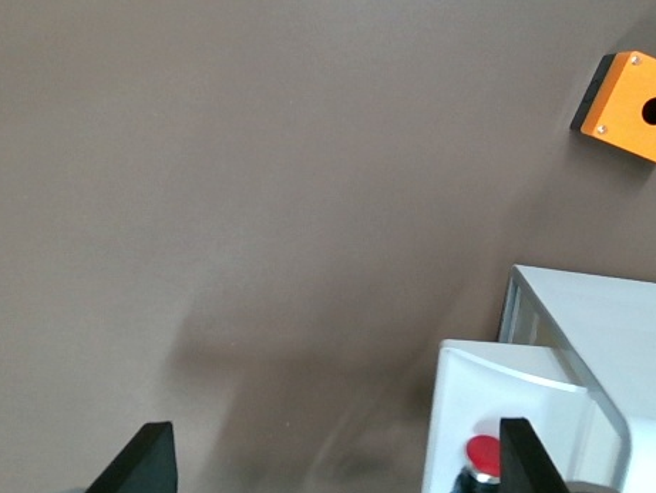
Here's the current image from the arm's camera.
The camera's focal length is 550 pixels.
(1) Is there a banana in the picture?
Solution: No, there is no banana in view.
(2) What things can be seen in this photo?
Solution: There is an orange and black box, a white container with an open drawer, a red-topped item inside the drawer, and two black gripper fingers, all over a grey-brown surface.
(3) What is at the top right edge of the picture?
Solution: It is an orange box with a black base, small screws and a dark round hole.
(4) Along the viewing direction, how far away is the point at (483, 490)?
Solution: 39.8 cm
